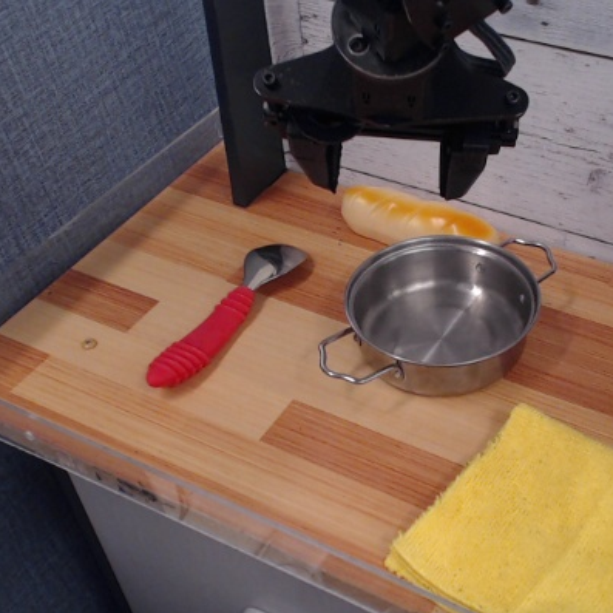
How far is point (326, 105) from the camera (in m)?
0.353
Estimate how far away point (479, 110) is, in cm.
35.4
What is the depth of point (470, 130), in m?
0.367
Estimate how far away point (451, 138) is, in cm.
37.1
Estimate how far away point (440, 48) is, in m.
0.309
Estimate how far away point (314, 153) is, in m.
0.377
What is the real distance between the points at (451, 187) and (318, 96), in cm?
7.5
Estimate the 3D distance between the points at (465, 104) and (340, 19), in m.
0.064
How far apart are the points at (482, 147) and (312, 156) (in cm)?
6.9
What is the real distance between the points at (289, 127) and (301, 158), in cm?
1.8
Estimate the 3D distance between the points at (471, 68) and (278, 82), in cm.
7.3
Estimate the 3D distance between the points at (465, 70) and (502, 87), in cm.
1.6
